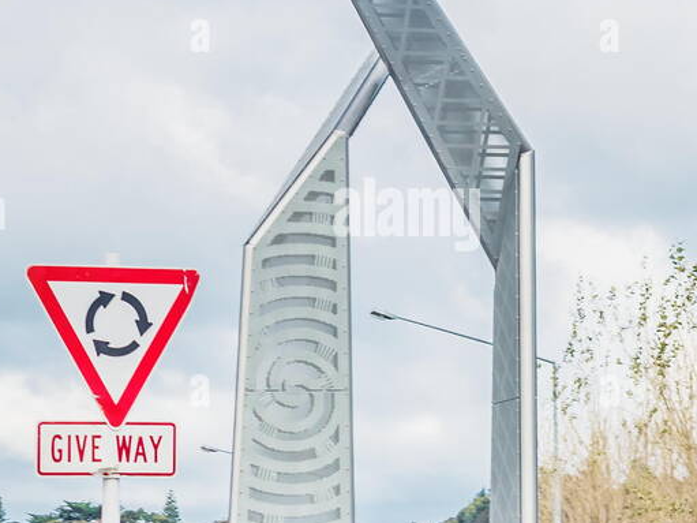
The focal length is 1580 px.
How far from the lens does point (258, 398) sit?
765 inches

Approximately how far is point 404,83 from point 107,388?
11295 mm

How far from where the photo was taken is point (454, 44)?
1810 cm

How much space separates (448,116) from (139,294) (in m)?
11.2

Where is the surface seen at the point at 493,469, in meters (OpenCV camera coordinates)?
(1.75, 2.51, 19.08)

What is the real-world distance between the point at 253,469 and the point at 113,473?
11.8 meters

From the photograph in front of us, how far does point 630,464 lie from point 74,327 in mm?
20735

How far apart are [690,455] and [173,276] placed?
19.4 meters

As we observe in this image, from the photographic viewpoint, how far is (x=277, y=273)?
19482mm

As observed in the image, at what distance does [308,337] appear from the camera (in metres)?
19.5

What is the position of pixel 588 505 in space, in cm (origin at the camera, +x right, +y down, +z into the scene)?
(438, 445, 2862)

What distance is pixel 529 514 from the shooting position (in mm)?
17207

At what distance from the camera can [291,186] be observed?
770 inches

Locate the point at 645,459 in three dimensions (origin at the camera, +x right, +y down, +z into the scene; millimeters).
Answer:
(5073, 3373, 26766)

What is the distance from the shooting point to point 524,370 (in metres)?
17.3

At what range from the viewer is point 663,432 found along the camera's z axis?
26077 millimetres

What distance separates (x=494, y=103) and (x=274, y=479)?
17.5 feet

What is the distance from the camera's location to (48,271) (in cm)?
763
